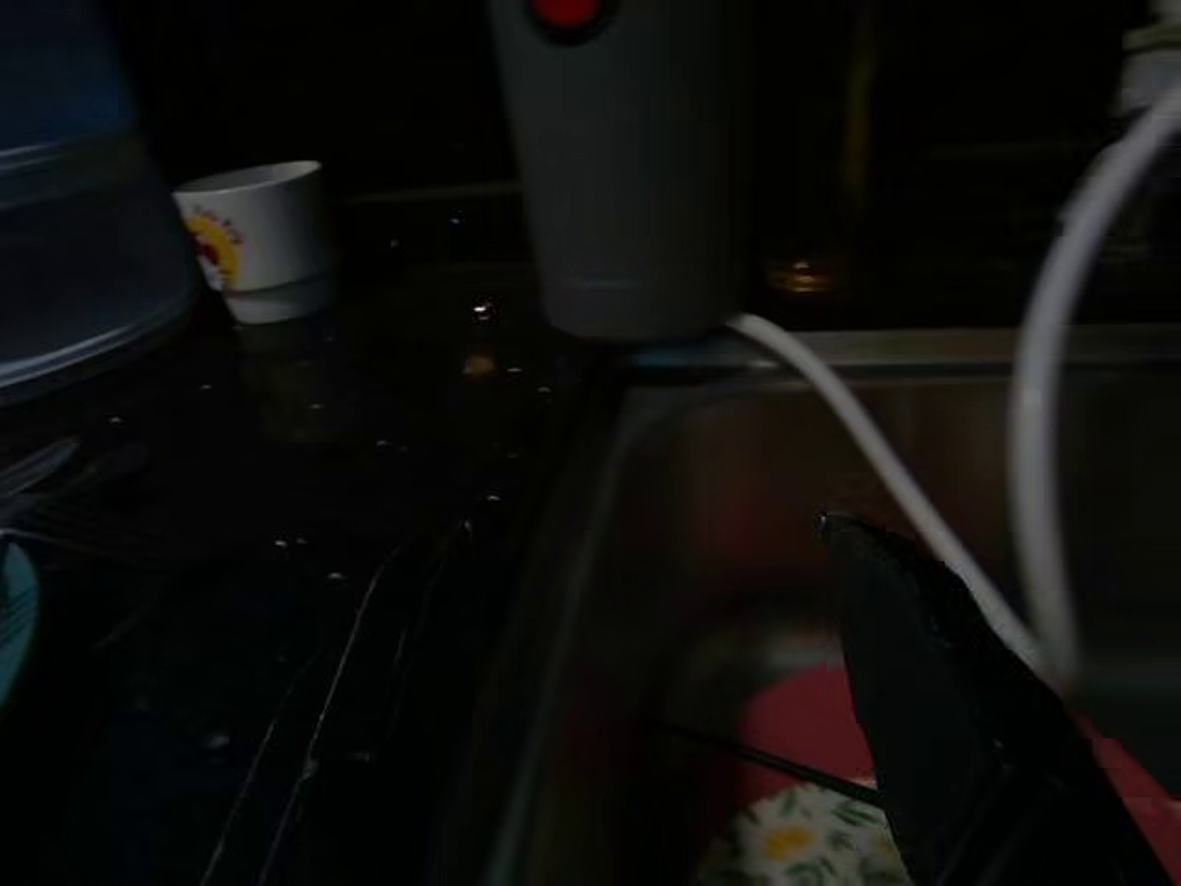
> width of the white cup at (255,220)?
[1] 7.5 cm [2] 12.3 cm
[1]
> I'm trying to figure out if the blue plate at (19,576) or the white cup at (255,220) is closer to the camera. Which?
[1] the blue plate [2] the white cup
[1]
